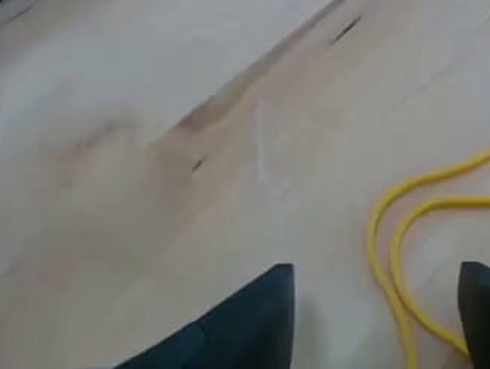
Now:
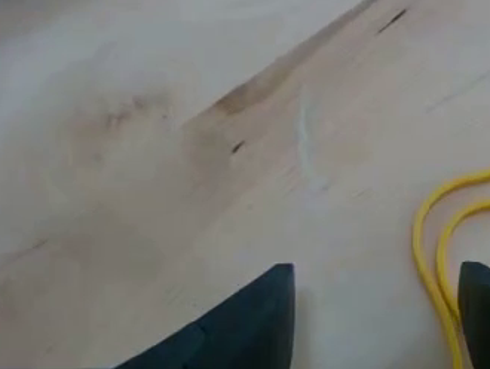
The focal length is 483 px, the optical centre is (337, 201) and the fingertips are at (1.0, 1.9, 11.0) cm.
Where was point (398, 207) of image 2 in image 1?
[353, 210]
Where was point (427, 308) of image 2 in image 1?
[383, 306]
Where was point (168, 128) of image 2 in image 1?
[135, 150]
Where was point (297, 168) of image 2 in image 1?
[255, 180]
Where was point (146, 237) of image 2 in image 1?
[119, 252]
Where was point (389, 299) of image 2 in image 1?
[346, 299]
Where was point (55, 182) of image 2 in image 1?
[34, 205]
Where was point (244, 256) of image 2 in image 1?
[213, 264]
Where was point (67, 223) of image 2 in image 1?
[47, 242]
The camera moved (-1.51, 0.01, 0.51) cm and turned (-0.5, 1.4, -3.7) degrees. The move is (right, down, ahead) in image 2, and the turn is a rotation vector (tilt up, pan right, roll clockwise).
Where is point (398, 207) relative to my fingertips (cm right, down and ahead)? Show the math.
Match in image 1: (353, 210)
Lens distortion: small
Corrected for the turn = (353, 210) rotated by (0.5, -1.4, 3.7) degrees = (341, 206)
Shift in x = 341 - 398 = -57 px
Pixels from centre = 341 - 337 = 4 px
Depth = (focal length * move right - pixels from centre * move ahead) / shift = (483 * (-1.51) - 4 * 0.51) / (-57) = (-729.33 - 2.04) / (-57) = -731.37 / (-57) = 12.8 cm
Right of the camera = (x - centre x) * depth / focal length = (398 - 337) * 12.8 / 483 = 1.6 cm
Down from the camera = (y - centre y) * depth / focal length = (207 - 201) * 12.8 / 483 = 0.2 cm
From the fingertips = (right, down, depth) - fingertips = (1.6, 0.2, 12.8) - (1.0, 1.9, 11.0) = (0.6, -1.7, 1.8) cm
Between the fingers? no
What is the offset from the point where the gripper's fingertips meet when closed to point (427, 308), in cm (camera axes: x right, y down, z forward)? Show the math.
Match in image 1: (383, 306)
Lens distortion: small
Corrected for the turn = (383, 306) rotated by (0.5, -1.4, 3.7) degrees = (364, 304)
Shift in x = 364 - 427 = -63 px
Pixels from centre = 364 - 337 = 27 px
Depth = (focal length * move right - pixels from centre * move ahead) / shift = (483 * (-1.51) - 27 * 0.51) / (-63) = (-729.33 - 13.77) / (-63) = -743.1 / (-63) = 11.8 cm
Right of the camera = (x - centre x) * depth / focal length = (427 - 337) * 11.8 / 483 = 2.2 cm
Down from the camera = (y - centre y) * depth / focal length = (308 - 201) * 11.8 / 483 = 2.6 cm
From the fingertips = (right, down, depth) - fingertips = (2.2, 2.6, 11.8) - (1.0, 1.9, 11.0) = (1.2, 0.7, 0.8) cm
Between the fingers? maybe
